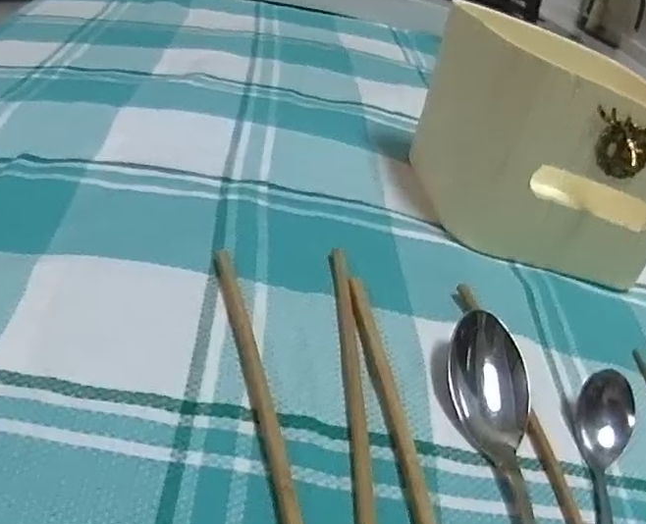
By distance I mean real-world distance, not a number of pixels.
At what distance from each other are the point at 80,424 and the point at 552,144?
274 mm

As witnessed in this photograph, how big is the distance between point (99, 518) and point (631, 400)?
0.23 metres

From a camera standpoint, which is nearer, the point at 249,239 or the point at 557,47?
the point at 249,239

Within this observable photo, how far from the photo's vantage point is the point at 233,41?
0.58m

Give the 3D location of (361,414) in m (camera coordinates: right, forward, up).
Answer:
(0.015, 0.224, -0.056)

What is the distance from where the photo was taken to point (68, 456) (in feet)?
0.58

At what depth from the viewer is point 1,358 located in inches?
7.99

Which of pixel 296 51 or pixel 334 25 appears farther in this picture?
pixel 334 25

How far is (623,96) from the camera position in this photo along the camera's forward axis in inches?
11.72

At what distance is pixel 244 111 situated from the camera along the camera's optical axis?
436 mm

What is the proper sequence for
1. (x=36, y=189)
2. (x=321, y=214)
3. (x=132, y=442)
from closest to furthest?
(x=132, y=442)
(x=36, y=189)
(x=321, y=214)

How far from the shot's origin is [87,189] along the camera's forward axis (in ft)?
1.02

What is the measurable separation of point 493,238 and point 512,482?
165 mm

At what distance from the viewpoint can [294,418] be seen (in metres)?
0.22

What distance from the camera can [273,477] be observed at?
7.52 inches

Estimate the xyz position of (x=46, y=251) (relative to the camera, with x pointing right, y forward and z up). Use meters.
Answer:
(-0.126, 0.261, 0.008)

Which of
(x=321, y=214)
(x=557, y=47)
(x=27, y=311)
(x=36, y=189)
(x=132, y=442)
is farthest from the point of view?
(x=557, y=47)

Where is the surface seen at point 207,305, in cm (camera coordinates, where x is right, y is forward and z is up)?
(-4.9, 25.5, -1.9)

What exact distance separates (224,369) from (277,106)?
282 millimetres

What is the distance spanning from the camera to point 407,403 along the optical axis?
0.24 m

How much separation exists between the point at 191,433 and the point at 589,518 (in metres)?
0.17

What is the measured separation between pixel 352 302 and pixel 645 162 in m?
0.20

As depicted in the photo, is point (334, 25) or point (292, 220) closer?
point (292, 220)
